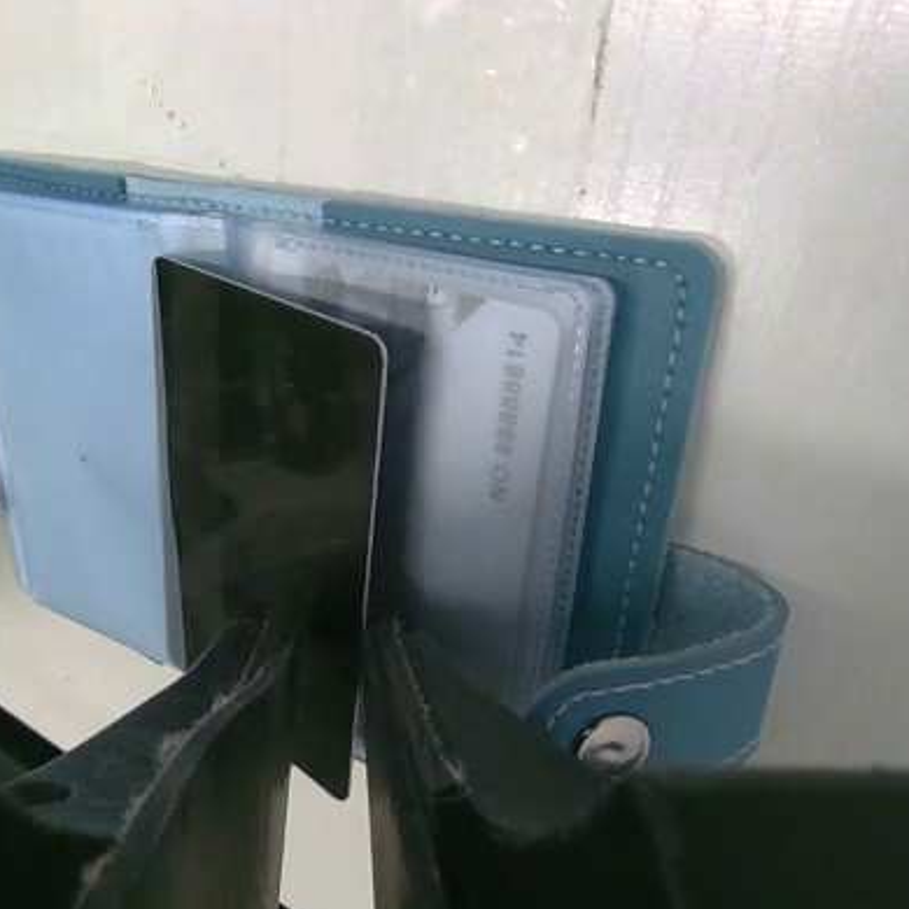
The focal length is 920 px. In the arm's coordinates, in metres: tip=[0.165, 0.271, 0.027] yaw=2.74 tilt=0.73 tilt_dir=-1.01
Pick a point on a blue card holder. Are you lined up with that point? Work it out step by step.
Blue card holder: pixel (679, 628)
Where the gripper would land, going straight down: (334, 620)
Offset right in the image ≈ 0.051 m
Offset up in the image ≈ 0.014 m
Image right, in the arm's axes = (cos(yaw), sin(yaw)) = (cos(2.74), sin(2.74)) = (-0.920, 0.391)
Image up, in the arm's axes = (-sin(yaw), cos(yaw)) = (-0.391, -0.920)
Move = offset right · image right + offset up · image up = 0.051 · (-0.920, 0.391) + 0.014 · (-0.391, -0.920) = (-0.052, 0.007) m
Target = tip + move = (0.165, 0.271) + (-0.052, 0.007) = (0.113, 0.278) m
Distance to move = √((-0.052)² + 0.007²) = 0.052 m
Lined up (within 0.02 m)? 0.052 ≥ 0.02, so no
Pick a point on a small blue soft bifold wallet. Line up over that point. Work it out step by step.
Small blue soft bifold wallet: pixel (544, 343)
Where the gripper would land, going straight down: (334, 620)
Offset right in the image ≈ 0.028 m
Offset up in the image ≈ 0.051 m
Image right, in the arm's axes = (cos(yaw), sin(yaw)) = (cos(2.74), sin(2.74)) = (-0.920, 0.391)
Image up, in the arm's axes = (-sin(yaw), cos(yaw)) = (-0.391, -0.920)
Move = offset right · image right + offset up · image up = 0.028 · (-0.920, 0.391) + 0.051 · (-0.391, -0.920) = (-0.046, -0.036) m
Target = tip + move = (0.165, 0.271) + (-0.046, -0.036) = (0.119, 0.235) m
Distance to move = √((-0.046)² + (-0.036)²) = 0.058 m
Lined up before moving (within 0.02 m)? 0.058 ≥ 0.02, so no
